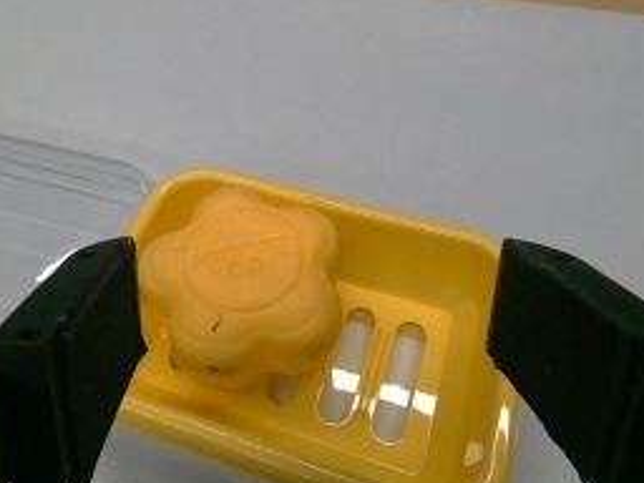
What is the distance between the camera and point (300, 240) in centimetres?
16.4

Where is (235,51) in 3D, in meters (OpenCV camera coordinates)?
(-0.047, -0.101, 0.290)

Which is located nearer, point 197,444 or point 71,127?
point 197,444

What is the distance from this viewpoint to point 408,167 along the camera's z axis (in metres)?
0.25

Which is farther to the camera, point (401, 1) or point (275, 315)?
point (401, 1)

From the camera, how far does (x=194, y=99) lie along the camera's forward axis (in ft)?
0.88

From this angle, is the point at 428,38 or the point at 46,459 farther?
the point at 428,38

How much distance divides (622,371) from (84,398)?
7.0cm

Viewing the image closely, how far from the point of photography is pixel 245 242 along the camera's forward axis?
0.16 m

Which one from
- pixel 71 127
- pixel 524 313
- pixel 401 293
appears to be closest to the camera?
pixel 524 313

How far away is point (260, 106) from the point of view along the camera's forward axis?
265 millimetres

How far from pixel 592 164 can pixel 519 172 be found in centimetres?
3.2

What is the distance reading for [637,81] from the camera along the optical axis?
0.28 metres

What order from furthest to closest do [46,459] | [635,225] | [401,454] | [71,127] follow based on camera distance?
[71,127]
[635,225]
[401,454]
[46,459]

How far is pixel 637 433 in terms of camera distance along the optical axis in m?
0.07

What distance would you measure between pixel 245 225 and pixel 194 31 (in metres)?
0.18

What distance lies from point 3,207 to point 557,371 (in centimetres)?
22.6

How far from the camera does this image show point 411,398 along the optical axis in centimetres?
17.8

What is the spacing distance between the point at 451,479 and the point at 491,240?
7.3 centimetres

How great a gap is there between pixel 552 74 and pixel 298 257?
19.4 centimetres

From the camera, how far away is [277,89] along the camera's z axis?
0.895 feet

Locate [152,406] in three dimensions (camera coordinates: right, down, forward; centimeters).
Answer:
(-4.6, 4.4, 14.3)

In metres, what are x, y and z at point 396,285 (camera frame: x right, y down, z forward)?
(0.025, 0.015, 0.194)
